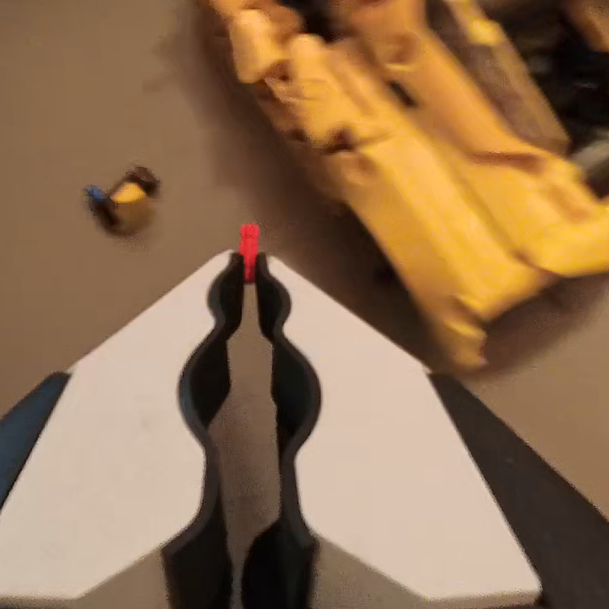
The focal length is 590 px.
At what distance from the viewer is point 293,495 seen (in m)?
0.07

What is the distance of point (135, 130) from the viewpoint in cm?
22.2

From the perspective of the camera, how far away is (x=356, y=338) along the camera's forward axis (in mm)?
105

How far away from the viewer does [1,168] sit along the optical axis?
0.22 metres
